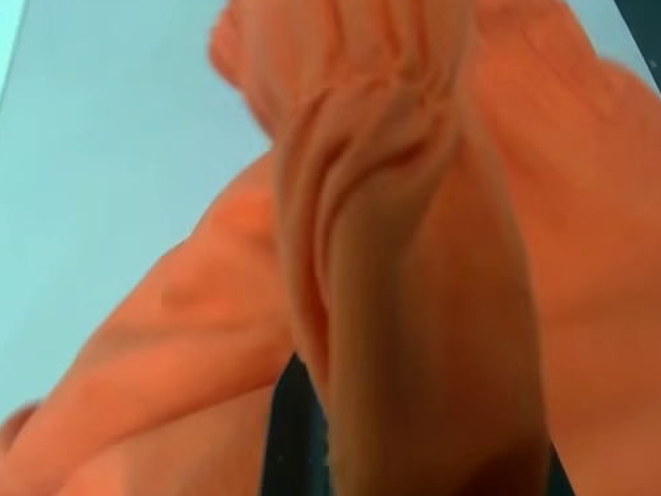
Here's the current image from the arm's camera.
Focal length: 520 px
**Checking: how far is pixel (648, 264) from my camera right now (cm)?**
approx. 17.9 cm

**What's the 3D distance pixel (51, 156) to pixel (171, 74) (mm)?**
approx. 84 mm

